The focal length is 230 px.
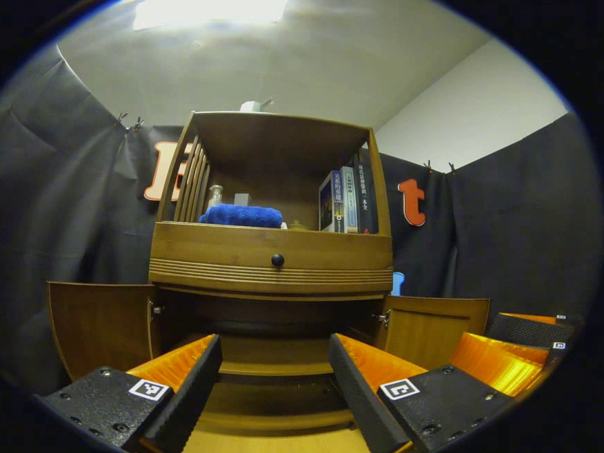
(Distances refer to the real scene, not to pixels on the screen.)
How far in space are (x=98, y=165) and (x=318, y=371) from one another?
3.393 ft

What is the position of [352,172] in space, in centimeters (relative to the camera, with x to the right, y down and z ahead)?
(15.9, -18.7, 65.0)

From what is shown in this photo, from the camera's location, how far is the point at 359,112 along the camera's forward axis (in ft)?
5.457

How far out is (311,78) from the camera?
1342 millimetres

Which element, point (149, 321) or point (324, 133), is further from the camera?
point (324, 133)

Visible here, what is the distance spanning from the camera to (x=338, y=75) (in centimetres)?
134.5

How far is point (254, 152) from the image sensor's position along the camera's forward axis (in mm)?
744

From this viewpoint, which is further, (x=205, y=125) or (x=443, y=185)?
(x=443, y=185)

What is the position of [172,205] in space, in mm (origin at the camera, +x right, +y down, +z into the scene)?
(-483, -96, 725)

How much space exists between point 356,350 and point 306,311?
25.32 inches

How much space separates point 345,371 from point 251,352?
519 mm

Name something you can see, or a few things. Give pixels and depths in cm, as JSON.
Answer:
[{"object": "shoe cabinet", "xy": [271, 265], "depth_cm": 41.9}]

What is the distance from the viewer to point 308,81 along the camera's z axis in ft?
4.470

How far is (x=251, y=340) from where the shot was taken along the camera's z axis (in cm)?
59.7

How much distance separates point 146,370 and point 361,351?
122 millimetres

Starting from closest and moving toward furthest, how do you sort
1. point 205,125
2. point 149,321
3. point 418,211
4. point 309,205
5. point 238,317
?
point 149,321, point 205,125, point 238,317, point 309,205, point 418,211

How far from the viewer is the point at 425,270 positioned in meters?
0.919

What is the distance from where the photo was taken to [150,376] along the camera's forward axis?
6.2cm
